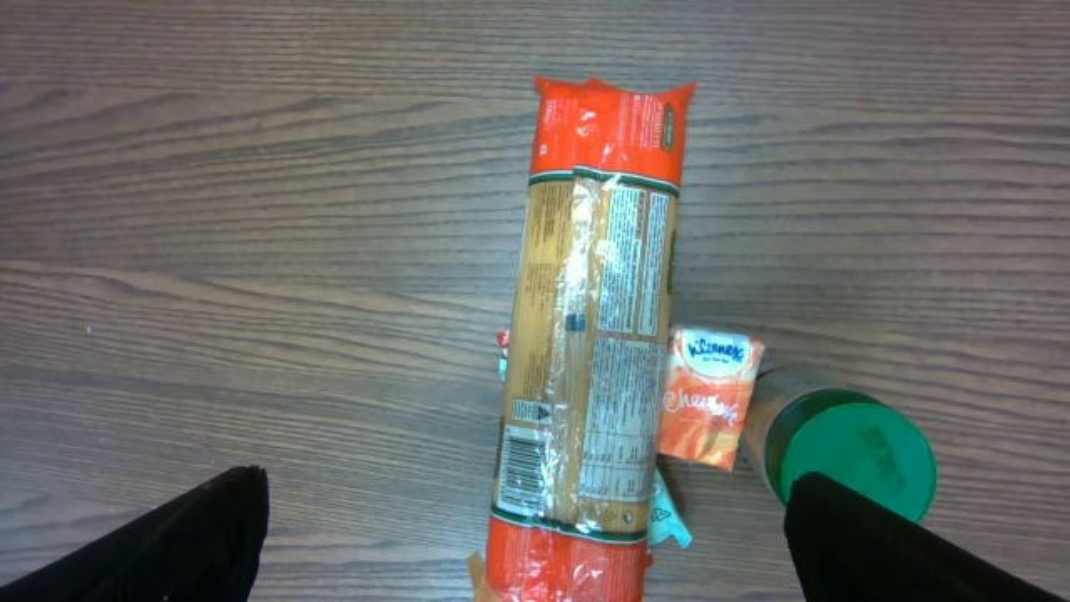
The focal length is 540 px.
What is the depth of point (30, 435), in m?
0.38
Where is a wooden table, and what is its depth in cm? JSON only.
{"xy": [251, 218], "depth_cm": 34.9}
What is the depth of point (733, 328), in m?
0.32
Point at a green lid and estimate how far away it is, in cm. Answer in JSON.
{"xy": [853, 460], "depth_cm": 23.3}
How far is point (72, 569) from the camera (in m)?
0.06
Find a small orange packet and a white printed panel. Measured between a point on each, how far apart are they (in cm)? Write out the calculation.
Small orange packet: at (706, 402), depth ≈ 29.5 cm
White printed panel: at (534, 455), depth ≈ 27.7 cm
Offset in the image plane ≈ 9.7 cm
Depth offset = 29.5 − 27.7 = 1.8 cm
Distance = √(offset in the image plane² + depth offset²) = √(9.7² + 1.8²) = 9.9 cm
